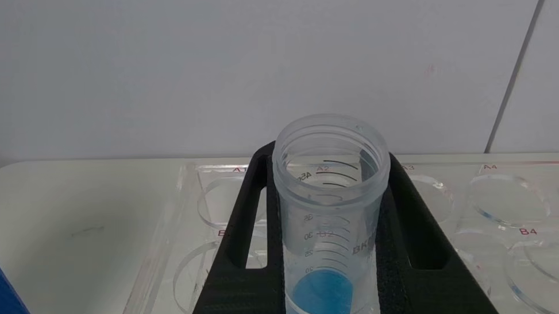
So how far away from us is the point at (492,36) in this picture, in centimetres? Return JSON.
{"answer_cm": 22.8}
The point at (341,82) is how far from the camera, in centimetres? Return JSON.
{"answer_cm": 25.3}
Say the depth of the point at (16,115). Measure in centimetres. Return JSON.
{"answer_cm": 28.6}
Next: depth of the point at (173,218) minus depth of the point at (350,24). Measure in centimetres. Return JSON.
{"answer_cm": 3.5}
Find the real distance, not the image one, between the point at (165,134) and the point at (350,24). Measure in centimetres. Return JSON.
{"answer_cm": 15.9}
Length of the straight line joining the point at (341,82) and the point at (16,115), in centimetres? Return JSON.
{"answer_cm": 24.4}
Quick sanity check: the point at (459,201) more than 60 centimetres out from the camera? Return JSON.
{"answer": false}
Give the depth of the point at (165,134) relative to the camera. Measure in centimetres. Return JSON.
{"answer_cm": 29.0}
